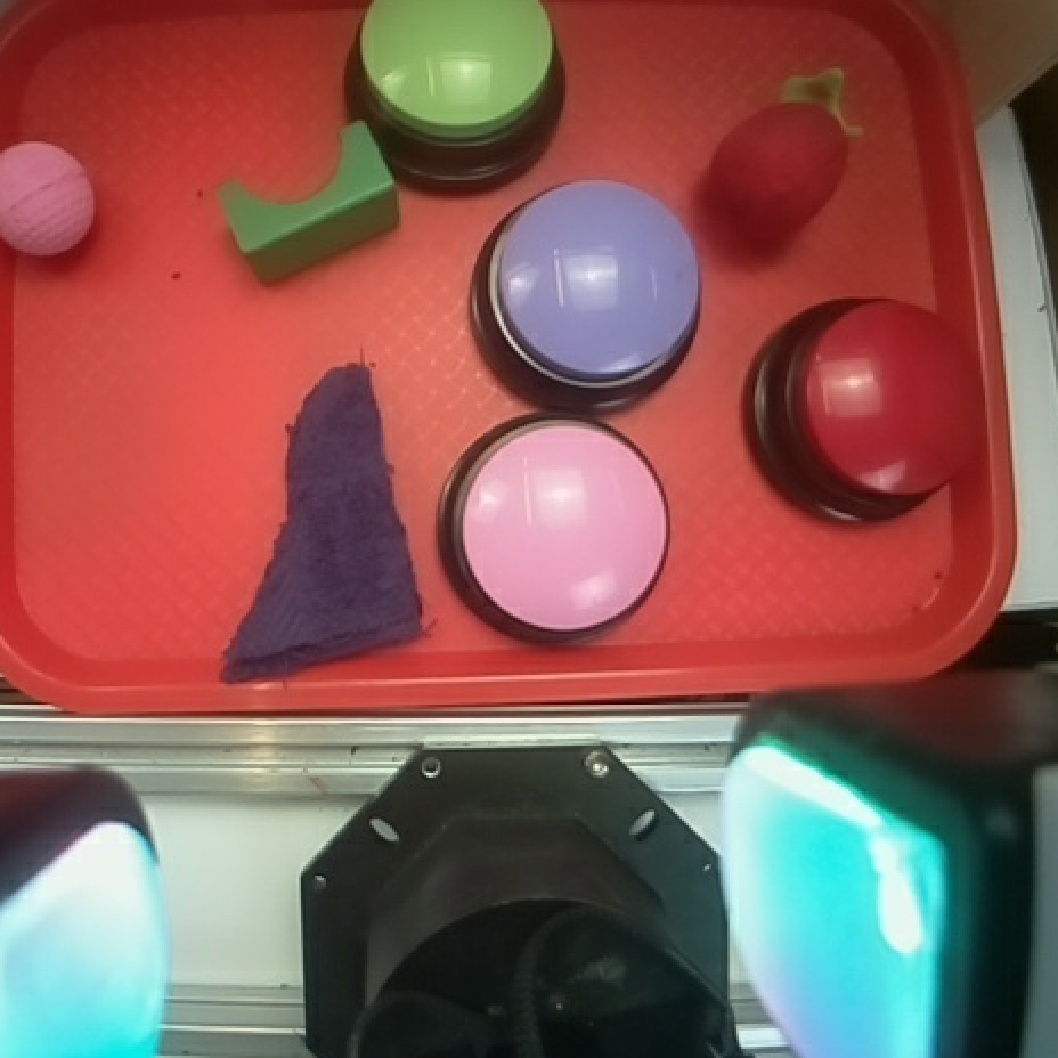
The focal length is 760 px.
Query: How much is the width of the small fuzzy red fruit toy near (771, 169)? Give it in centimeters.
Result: 5.6 centimeters
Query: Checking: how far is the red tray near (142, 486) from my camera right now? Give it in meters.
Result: 0.295 meters
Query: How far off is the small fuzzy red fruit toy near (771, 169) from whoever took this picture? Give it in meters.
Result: 0.257 meters
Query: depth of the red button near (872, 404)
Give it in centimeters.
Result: 26.2 centimeters
